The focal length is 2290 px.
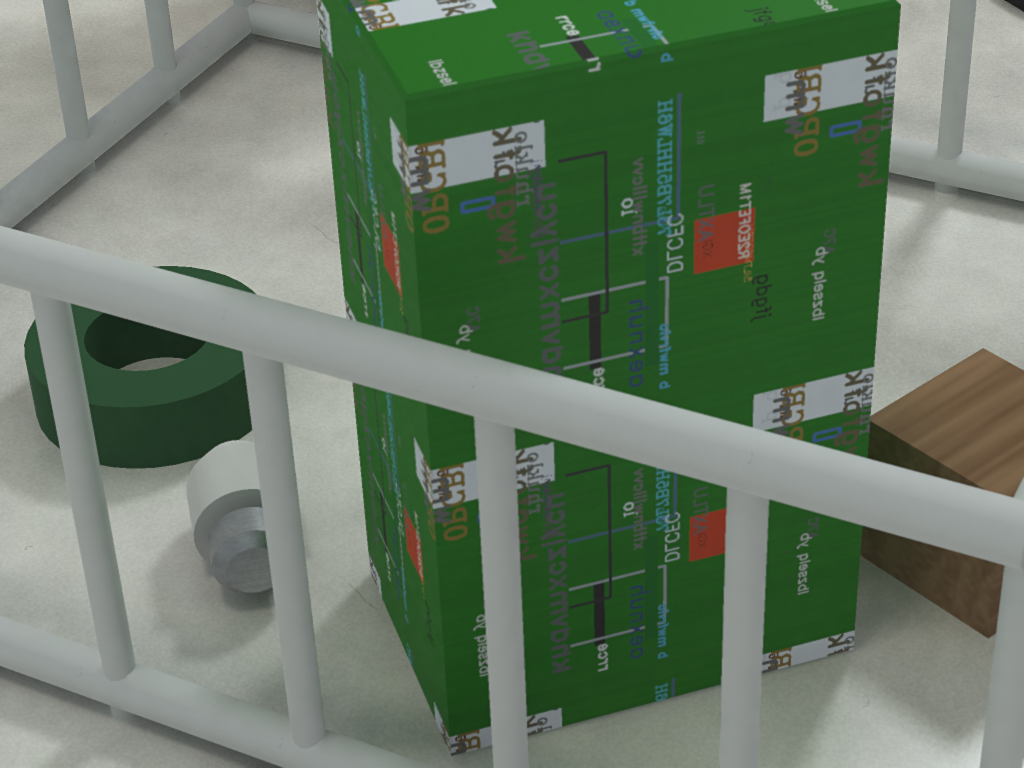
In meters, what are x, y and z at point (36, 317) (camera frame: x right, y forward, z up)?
(-0.090, 0.434, 0.013)

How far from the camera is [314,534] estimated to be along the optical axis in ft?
1.780

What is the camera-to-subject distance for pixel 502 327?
42.2 centimetres

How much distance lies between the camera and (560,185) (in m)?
0.408

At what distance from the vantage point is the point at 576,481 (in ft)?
1.474

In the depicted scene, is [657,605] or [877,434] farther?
[877,434]

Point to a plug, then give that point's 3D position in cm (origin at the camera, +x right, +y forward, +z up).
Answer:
[230, 517], at (-6.3, 51.6, -3.0)

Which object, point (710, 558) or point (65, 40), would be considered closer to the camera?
point (710, 558)

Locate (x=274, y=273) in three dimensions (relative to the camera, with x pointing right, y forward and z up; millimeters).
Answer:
(-66, 633, 31)

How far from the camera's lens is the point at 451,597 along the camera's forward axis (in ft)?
1.496

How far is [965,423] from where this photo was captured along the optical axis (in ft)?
1.655

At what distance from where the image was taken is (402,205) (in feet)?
1.339

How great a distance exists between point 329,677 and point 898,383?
0.566 feet

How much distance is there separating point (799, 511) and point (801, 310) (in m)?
0.051

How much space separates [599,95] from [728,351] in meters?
0.067

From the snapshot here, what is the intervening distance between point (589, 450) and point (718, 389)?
2.8 cm

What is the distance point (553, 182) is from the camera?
16.04 inches

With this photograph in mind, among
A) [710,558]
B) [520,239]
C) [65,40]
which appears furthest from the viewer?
[65,40]
